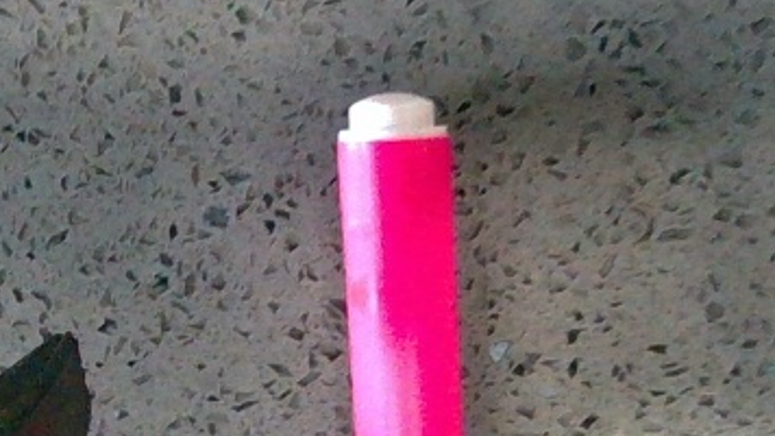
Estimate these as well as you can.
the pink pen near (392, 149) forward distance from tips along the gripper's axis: 2.5 centimeters
